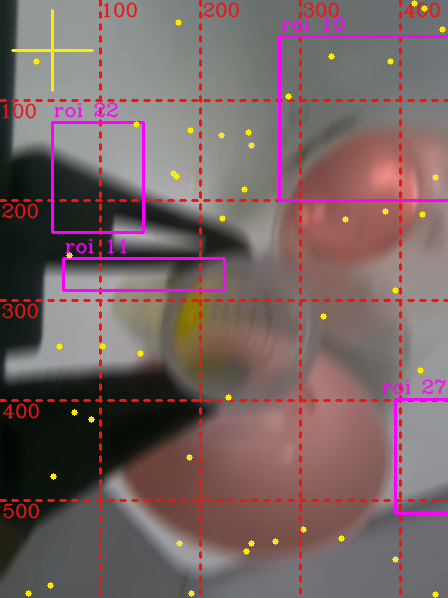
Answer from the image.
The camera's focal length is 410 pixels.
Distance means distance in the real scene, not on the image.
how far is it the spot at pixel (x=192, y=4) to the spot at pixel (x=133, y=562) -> about 44.9 cm
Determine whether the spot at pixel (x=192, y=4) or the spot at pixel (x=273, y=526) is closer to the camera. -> the spot at pixel (x=192, y=4)
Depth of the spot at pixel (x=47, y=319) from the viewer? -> about 29.5 cm
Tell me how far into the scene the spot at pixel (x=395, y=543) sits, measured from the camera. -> about 28.6 cm
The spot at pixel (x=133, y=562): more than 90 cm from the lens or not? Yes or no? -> no
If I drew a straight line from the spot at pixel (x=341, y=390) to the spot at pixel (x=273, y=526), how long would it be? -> about 9.7 cm
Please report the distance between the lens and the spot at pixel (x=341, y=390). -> about 23.2 cm
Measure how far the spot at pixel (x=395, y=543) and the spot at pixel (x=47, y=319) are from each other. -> about 29.2 cm
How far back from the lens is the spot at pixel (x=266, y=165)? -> about 23.0 cm
